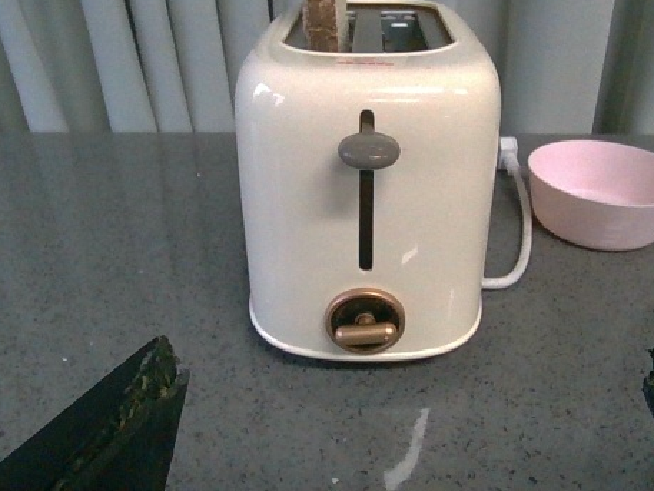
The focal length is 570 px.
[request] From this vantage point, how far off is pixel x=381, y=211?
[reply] 24.7 cm
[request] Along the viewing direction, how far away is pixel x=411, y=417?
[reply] 28.3 cm
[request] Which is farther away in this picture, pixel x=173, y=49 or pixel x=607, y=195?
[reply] pixel x=173, y=49
